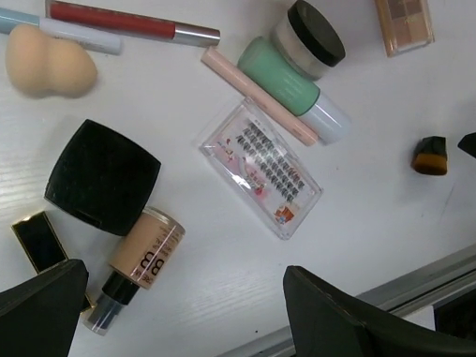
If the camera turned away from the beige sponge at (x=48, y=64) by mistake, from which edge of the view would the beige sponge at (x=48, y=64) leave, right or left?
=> left
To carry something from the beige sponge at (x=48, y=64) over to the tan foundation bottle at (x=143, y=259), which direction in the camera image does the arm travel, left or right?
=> right
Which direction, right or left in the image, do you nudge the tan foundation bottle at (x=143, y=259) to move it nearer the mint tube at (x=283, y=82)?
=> right
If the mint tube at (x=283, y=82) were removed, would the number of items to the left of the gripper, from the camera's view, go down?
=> no
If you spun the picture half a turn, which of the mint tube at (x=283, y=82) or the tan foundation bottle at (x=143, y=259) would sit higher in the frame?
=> the tan foundation bottle
